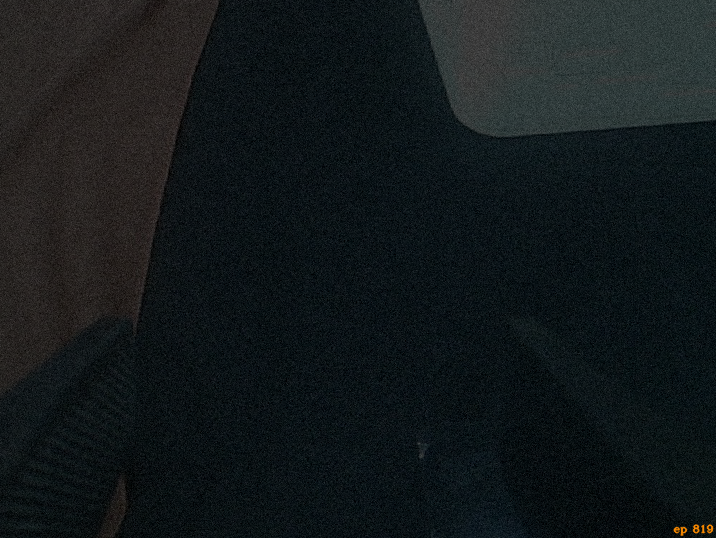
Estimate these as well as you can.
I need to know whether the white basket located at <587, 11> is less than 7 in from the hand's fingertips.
No
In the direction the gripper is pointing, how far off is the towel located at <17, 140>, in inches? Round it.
15 in
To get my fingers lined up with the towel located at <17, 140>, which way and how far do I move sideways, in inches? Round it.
Left: 8 in
